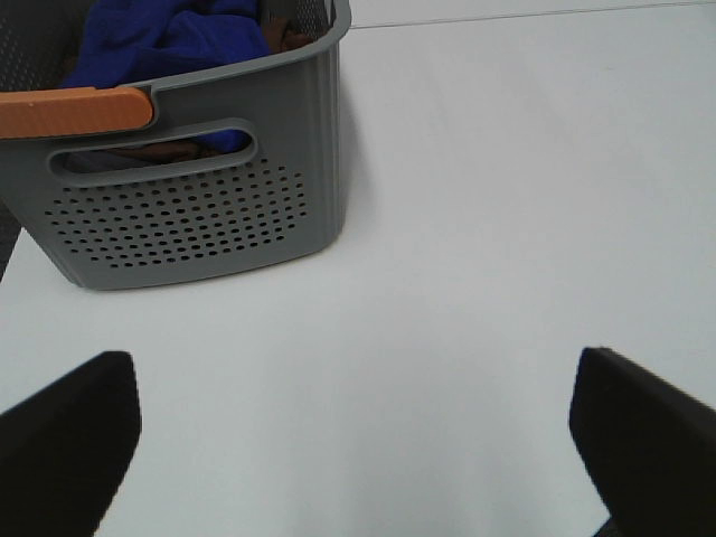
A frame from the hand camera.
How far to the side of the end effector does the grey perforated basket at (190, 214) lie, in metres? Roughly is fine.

0.11 to the left

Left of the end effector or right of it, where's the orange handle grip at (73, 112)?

left

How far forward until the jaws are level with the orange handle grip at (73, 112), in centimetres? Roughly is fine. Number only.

20

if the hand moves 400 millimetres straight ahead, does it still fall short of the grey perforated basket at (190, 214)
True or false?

false

